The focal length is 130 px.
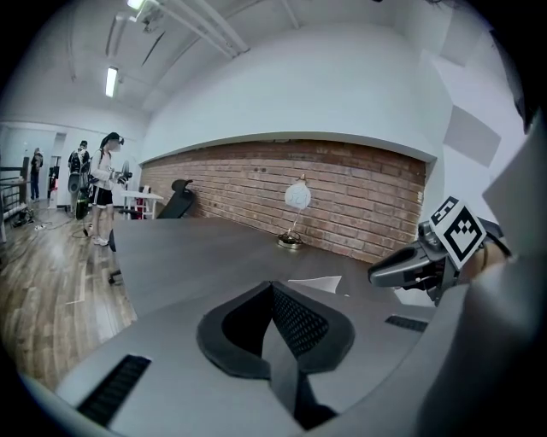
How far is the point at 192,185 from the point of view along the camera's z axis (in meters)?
1.35

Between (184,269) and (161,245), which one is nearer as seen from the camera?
(184,269)

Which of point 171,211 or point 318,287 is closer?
point 318,287

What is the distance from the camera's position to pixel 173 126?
1449mm

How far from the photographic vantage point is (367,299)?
318 millimetres

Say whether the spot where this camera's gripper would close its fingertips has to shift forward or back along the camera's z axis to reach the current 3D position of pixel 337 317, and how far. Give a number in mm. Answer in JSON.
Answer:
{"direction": "back", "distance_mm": 53}

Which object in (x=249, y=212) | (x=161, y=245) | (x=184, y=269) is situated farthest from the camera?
(x=249, y=212)

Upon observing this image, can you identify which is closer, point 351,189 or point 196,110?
point 351,189

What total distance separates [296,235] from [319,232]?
0.498 ft

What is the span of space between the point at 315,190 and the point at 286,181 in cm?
20.8

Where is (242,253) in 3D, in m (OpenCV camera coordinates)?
(-0.120, 0.134, 0.505)

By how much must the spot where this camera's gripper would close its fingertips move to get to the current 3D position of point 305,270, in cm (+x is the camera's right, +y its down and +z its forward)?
(11.8, 13.9, 34.8)

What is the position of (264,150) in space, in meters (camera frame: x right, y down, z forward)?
(-0.057, -0.535, 0.918)

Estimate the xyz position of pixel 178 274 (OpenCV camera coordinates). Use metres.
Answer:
(-0.243, 0.141, 0.277)

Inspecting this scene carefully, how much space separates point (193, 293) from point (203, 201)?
121.0 cm

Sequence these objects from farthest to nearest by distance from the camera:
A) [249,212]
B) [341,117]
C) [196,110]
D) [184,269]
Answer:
1. [196,110]
2. [249,212]
3. [341,117]
4. [184,269]

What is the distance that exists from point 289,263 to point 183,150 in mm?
1827

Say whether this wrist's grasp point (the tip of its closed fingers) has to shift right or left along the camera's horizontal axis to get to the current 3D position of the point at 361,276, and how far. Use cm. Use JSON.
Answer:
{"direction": "right", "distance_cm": 38.1}

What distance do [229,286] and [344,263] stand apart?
0.57 m

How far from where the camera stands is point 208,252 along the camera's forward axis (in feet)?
1.45

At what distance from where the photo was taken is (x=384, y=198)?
0.60 metres

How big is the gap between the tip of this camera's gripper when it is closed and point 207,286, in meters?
0.25

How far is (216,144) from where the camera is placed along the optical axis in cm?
108.0

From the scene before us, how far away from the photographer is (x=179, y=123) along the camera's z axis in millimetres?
1338

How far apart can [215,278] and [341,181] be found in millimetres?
790

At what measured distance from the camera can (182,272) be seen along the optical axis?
29.0 cm

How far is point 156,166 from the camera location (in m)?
2.02
